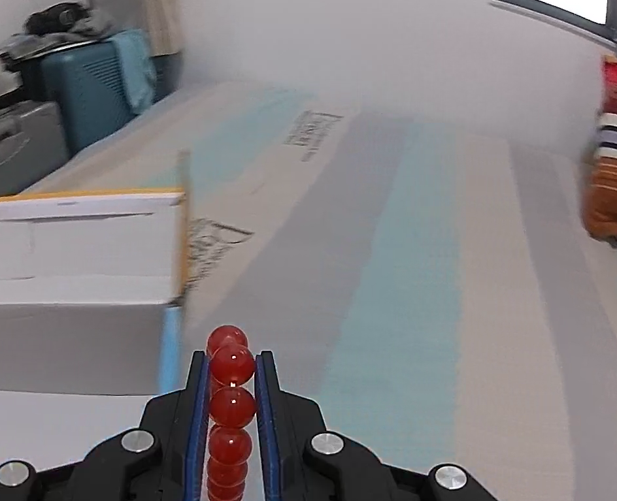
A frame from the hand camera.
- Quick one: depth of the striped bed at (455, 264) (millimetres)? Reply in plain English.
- From where the picture was taken, the striped bed at (455, 264) is about 598 mm away.
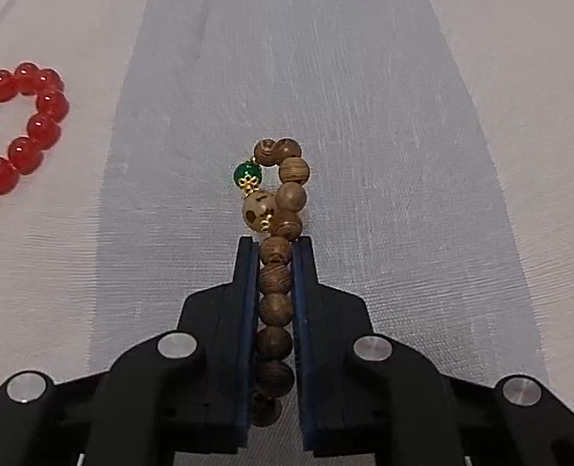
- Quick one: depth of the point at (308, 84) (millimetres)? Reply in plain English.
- From where the picture was taken, the point at (308, 84) is about 193 mm away.
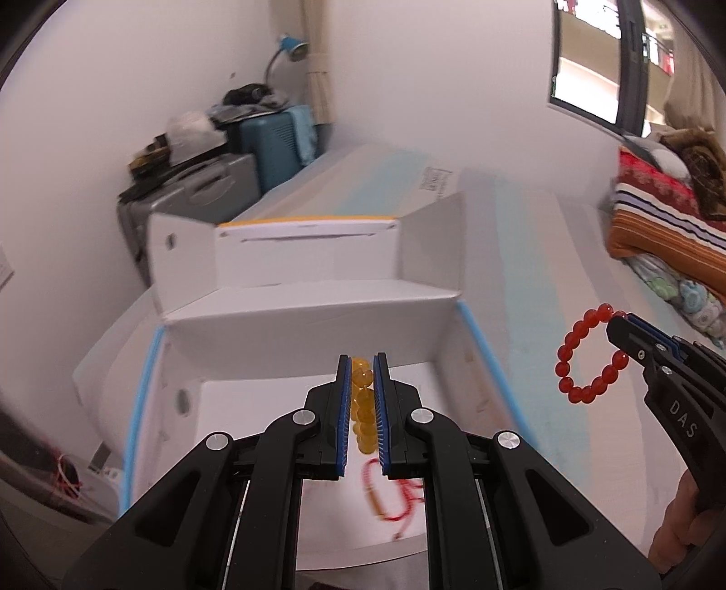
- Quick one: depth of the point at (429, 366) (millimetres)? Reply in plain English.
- From where the picture was taken, the point at (429, 366) is about 368 mm away.
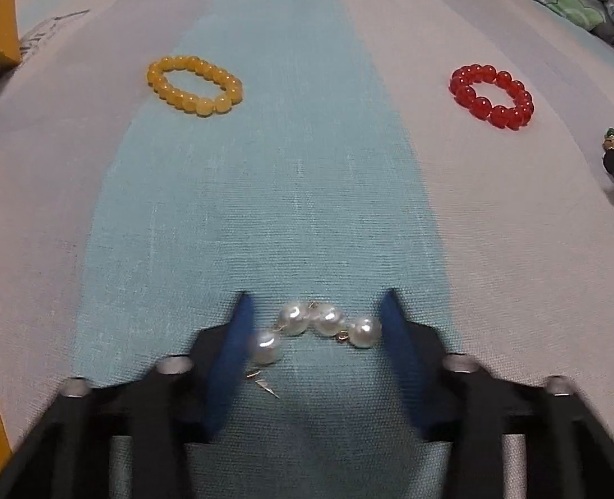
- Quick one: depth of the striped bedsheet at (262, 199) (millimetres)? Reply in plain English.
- From where the picture was taken, the striped bedsheet at (262, 199) is about 144 mm away.
